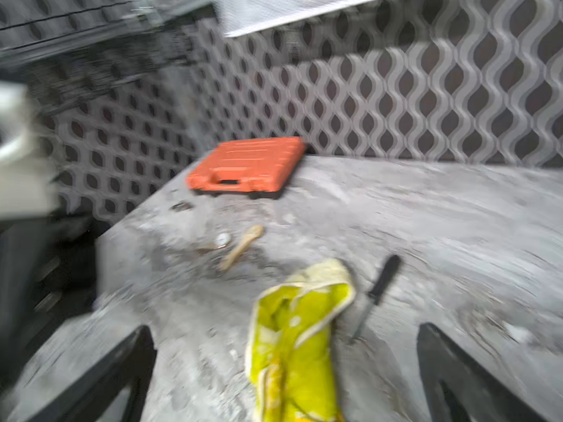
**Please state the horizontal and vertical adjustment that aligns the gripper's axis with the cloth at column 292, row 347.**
Right 0.2in / down 7.6in.

